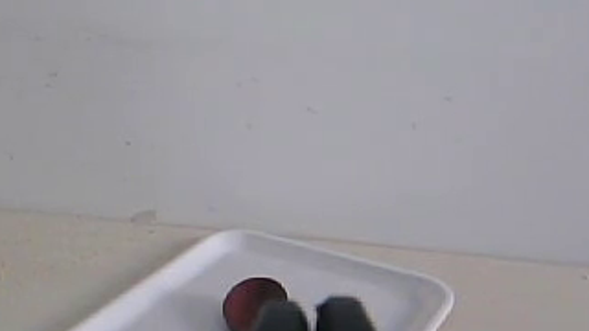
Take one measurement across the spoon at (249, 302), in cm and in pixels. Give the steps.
Real size: about 4.4 cm
Endpoints: (228, 326), (272, 279)
Size in the image = sqrt((272 - 228)^2 + (326 - 279)^2) = 64 px
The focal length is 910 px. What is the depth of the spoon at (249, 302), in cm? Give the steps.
Distance = focal length * real size / size in the image = 910 * 4.4 / 64 = 62.6 cm
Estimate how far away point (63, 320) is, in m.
0.588
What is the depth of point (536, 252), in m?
0.697
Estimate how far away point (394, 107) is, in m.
0.672
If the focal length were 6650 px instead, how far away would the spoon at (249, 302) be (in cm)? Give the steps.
Distance = focal length * real size / size in the image = 6650 * 4.4 / 64 = 457.2 cm
